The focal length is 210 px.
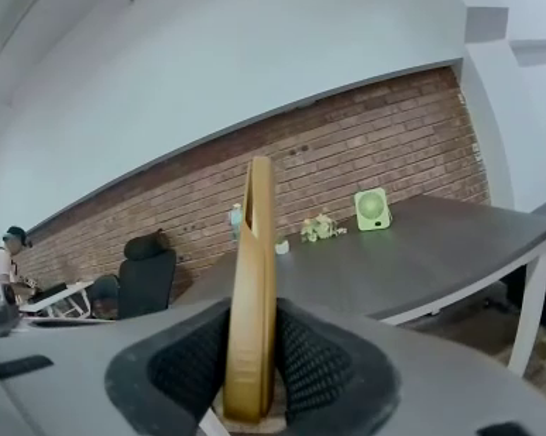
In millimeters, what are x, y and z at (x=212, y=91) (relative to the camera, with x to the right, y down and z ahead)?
(-327, -689, 1009)

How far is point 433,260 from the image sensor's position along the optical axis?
0.473 m

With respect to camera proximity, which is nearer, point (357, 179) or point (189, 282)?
point (357, 179)

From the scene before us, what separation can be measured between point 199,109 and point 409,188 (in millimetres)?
1262

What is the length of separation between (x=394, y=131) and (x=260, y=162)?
1237 millimetres

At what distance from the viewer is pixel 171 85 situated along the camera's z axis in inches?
40.35

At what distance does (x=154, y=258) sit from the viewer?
3.932ft

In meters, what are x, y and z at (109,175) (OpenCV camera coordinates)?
(-1.107, -0.269, 1.194)

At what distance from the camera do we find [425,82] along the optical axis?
967 mm

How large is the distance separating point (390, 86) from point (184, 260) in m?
1.679

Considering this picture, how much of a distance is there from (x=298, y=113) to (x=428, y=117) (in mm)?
768

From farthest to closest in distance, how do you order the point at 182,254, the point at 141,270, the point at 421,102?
the point at 182,254 → the point at 141,270 → the point at 421,102

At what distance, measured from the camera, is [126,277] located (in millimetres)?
1224

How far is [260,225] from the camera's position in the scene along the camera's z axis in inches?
4.32

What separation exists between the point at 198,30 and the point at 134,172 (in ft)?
3.236

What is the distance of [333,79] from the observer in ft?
3.029

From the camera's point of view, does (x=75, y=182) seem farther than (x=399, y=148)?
Yes

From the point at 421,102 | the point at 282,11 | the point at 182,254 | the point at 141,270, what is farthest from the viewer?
the point at 182,254

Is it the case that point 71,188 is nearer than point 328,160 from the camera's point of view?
No

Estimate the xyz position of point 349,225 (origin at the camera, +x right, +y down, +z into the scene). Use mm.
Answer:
(379, 38, 1036)

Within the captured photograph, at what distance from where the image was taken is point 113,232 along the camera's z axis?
4.686 ft

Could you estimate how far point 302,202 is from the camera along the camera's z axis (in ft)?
3.913

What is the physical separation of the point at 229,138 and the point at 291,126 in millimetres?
372
